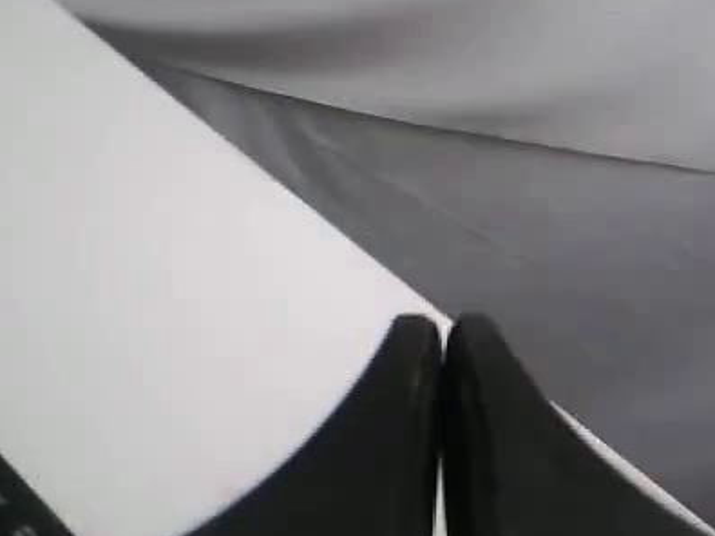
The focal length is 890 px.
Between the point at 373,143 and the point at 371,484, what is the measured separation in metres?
1.23

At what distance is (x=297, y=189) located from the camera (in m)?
1.38

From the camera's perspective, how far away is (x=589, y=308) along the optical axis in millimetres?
1196

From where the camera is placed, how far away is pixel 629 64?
42.12 inches

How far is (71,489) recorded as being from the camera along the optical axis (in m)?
0.47

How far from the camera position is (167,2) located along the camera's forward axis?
1374mm

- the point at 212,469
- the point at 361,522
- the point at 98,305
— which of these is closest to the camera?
the point at 361,522

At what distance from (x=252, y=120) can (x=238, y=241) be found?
70.9 centimetres

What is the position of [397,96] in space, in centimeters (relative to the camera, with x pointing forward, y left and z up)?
(124.3, -5.5, 24.1)

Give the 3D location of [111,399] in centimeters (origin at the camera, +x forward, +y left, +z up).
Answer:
(53.1, 13.8, -7.3)

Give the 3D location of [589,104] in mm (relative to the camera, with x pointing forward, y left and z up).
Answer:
(1110, -296, 209)

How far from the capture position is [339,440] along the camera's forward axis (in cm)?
8.4

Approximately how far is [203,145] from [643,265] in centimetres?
61.8

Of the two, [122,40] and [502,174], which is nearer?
[502,174]

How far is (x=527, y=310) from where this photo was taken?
1.24 m

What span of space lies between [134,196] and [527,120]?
618 millimetres

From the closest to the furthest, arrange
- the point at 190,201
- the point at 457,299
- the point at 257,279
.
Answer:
the point at 257,279 < the point at 190,201 < the point at 457,299

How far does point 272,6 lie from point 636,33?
53.1 centimetres

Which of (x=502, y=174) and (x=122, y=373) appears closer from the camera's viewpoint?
(x=122, y=373)

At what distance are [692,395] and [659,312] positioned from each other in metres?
0.12

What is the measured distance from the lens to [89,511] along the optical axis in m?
0.47

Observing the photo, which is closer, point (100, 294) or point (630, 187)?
point (100, 294)

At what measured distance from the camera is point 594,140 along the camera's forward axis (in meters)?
1.12
